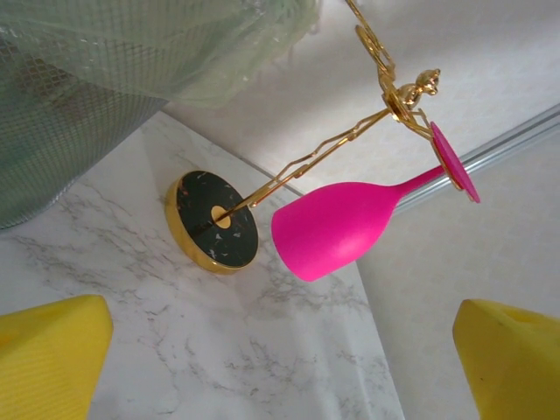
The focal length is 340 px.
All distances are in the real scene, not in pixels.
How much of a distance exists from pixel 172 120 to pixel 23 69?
0.414 m

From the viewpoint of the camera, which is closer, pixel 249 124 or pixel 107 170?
pixel 107 170

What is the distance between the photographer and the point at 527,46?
544 millimetres

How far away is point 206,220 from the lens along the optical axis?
0.452 m

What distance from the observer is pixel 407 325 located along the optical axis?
2.518ft

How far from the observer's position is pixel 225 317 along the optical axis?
0.424 m

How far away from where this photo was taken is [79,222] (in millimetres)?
333

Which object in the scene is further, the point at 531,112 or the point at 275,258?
the point at 531,112

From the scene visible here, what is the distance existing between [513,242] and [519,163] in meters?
0.177

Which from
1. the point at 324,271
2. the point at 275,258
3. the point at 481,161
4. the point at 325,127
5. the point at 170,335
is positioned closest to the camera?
the point at 324,271

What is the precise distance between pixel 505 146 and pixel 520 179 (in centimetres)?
7.8

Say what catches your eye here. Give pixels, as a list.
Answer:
- gold wire stand (213, 221)

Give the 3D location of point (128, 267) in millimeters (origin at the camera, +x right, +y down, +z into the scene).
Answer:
(-155, 61, 352)

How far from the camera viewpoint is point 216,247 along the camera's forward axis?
443 millimetres

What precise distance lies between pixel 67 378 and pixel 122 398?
10.05 inches

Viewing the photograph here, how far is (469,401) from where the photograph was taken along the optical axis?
648 millimetres

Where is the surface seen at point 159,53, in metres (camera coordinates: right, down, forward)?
(-0.050, -0.065, 0.142)

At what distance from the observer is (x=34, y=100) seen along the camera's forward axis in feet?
0.500
